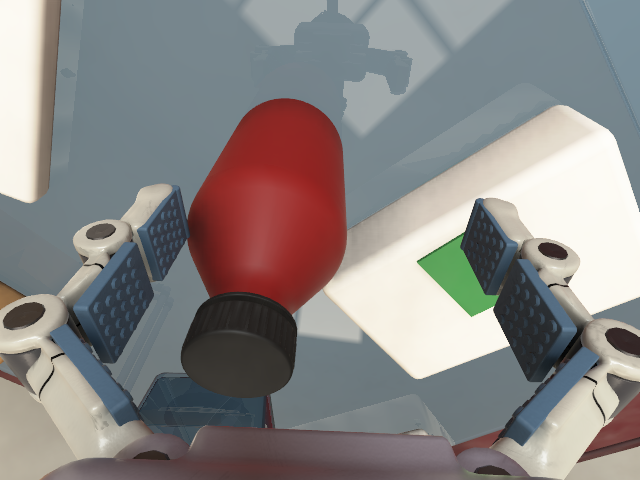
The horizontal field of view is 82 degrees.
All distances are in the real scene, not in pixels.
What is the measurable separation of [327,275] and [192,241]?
0.182ft

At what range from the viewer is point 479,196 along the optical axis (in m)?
0.202

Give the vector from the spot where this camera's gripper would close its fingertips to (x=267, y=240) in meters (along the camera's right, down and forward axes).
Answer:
(-0.021, 0.009, -0.012)

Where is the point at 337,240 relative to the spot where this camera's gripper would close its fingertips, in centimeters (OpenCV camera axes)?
(0.5, 0.9, 0.9)

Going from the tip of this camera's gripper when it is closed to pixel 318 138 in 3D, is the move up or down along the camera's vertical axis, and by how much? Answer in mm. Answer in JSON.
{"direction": "up", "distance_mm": 41}

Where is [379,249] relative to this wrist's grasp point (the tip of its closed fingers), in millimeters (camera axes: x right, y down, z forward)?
(34, 15, 88)

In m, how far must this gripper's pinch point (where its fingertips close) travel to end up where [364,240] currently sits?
0.110

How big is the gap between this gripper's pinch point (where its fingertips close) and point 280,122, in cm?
6.7

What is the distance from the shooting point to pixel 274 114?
0.623 ft

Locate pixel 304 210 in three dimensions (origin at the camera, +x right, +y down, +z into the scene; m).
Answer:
(-0.006, -0.011, 0.137)

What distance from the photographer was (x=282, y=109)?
19.6 centimetres

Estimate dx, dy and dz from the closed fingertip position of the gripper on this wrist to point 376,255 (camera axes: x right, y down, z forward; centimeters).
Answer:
(3.2, 1.9, 8.7)

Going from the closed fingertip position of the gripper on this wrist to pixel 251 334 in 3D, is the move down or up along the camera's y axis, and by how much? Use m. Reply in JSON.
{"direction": "down", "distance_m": 0.035}

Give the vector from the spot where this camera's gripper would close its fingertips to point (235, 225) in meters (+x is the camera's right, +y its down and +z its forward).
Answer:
(-0.032, 0.004, -0.010)

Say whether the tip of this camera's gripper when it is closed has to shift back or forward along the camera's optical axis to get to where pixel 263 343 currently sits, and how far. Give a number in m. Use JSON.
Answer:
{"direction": "back", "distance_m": 0.037}

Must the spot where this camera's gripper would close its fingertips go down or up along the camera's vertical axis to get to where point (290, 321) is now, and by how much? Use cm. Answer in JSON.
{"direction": "down", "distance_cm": 3.5}

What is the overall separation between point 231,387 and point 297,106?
0.492ft

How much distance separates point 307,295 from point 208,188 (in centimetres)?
5.6

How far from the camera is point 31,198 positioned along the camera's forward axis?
0.793ft

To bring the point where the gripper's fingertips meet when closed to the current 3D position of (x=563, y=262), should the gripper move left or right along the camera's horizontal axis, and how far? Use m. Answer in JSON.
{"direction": "right", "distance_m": 0.066}
